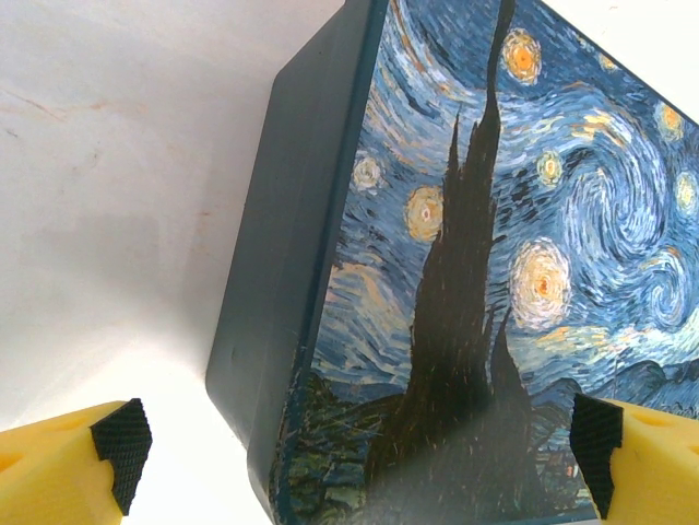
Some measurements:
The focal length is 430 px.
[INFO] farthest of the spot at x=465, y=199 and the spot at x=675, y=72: The spot at x=675, y=72.
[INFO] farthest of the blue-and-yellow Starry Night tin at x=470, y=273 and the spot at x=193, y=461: The spot at x=193, y=461.
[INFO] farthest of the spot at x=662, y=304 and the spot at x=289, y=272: The spot at x=662, y=304.
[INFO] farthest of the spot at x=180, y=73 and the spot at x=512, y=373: The spot at x=180, y=73.
